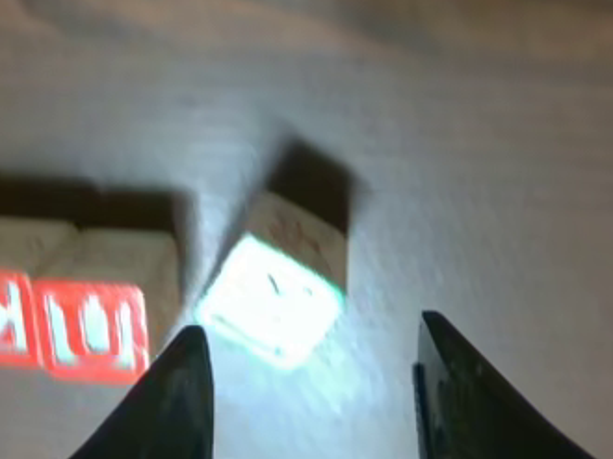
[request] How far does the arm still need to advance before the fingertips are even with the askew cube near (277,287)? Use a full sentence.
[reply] In the gripper's forward direction, the gap from the tips to the askew cube near (277,287) measures 1.7 inches.
